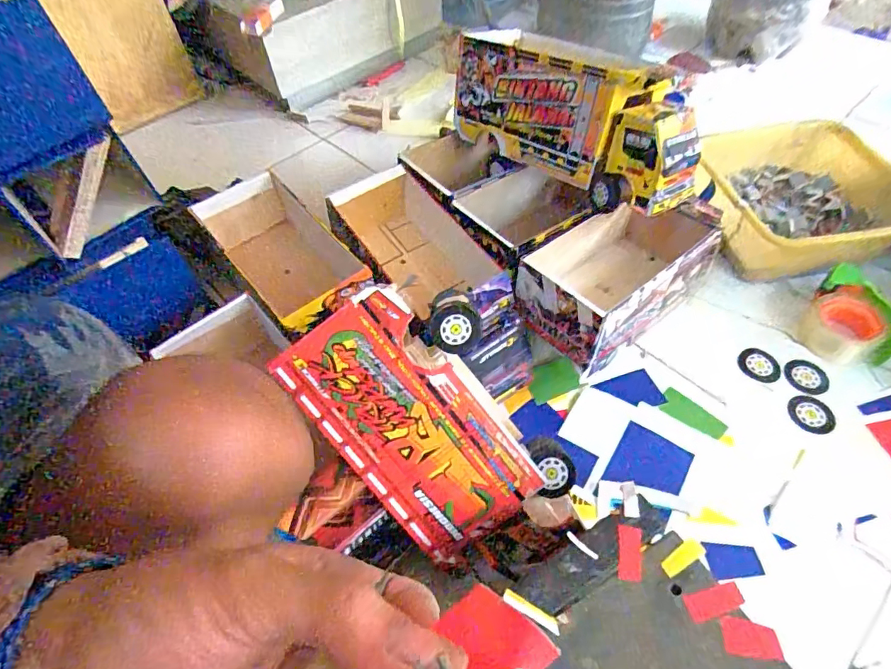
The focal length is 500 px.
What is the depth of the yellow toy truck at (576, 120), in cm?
65.1
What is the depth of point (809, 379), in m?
0.704
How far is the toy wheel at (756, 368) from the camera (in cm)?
71.8
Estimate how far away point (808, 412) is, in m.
0.668
